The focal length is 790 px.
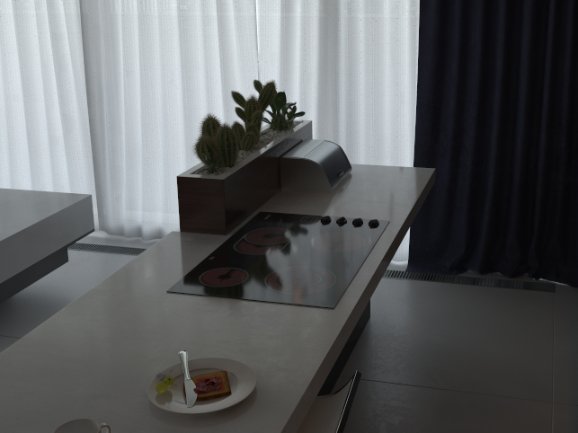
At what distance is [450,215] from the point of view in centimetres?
432

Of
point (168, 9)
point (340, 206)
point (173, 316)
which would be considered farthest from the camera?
point (168, 9)

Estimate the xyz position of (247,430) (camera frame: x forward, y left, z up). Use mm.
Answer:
(1683, 82, -435)

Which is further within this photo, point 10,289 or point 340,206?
point 10,289

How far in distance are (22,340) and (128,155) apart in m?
2.86

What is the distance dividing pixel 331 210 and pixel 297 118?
5.13 feet

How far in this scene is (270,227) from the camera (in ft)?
9.41

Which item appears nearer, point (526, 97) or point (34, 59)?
point (526, 97)

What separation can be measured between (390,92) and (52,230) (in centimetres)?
187

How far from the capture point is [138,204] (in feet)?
16.5

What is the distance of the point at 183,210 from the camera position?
2.84 metres

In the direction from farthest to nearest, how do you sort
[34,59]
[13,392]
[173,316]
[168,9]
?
[34,59], [168,9], [173,316], [13,392]

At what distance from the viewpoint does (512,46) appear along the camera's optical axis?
3.96 m

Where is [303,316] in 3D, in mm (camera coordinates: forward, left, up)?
(2176, -41, -268)

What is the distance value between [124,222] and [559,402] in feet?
9.64

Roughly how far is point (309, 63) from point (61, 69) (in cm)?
157

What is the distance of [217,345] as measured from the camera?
204 centimetres

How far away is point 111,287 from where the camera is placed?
2.42 metres

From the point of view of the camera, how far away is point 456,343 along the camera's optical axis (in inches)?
142

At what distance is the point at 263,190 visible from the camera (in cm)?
314

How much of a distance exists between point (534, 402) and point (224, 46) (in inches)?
99.4

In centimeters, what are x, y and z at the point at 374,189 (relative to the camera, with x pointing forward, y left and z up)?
(329, -35, 11)
